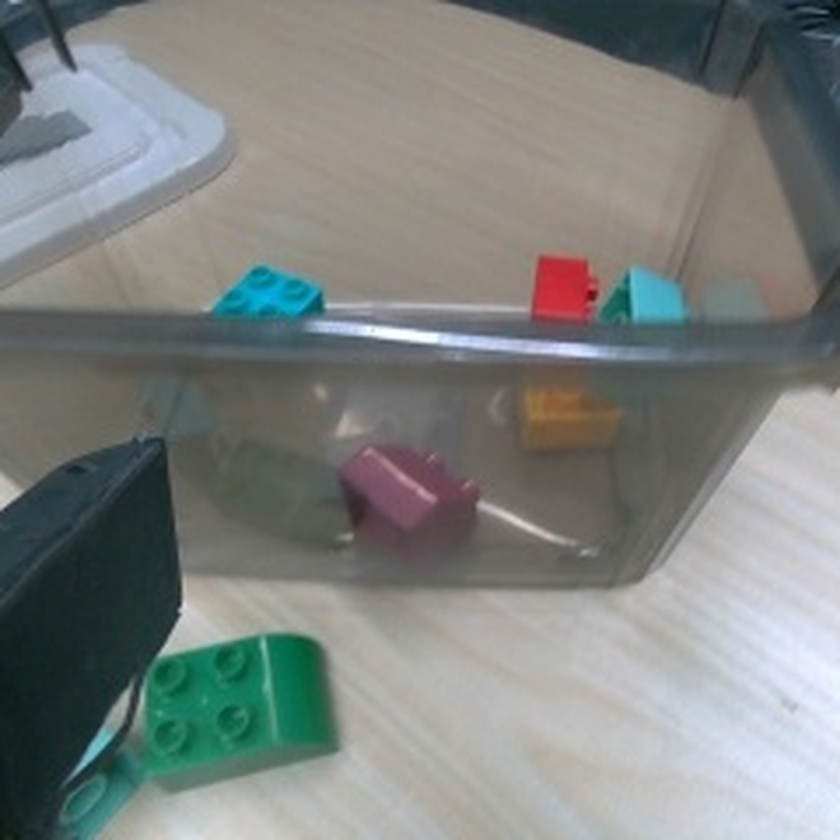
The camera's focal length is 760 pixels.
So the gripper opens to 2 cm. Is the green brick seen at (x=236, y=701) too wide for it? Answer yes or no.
Yes.
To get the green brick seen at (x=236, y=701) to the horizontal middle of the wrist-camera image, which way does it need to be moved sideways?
Right.
